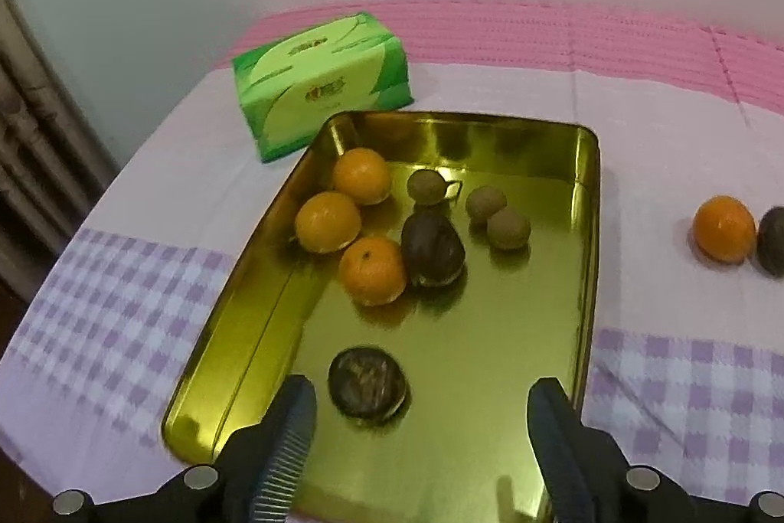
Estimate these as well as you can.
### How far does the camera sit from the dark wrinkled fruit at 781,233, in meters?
It's roughly 0.218 meters from the lens.

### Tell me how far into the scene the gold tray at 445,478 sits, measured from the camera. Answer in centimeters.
Somewhere near 20.5 centimeters.

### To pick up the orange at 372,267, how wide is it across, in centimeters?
3.5 centimeters, roughly.

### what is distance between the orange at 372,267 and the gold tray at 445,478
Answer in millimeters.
It's about 114 millimeters.

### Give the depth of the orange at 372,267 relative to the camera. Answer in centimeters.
Approximately 24.8 centimeters.

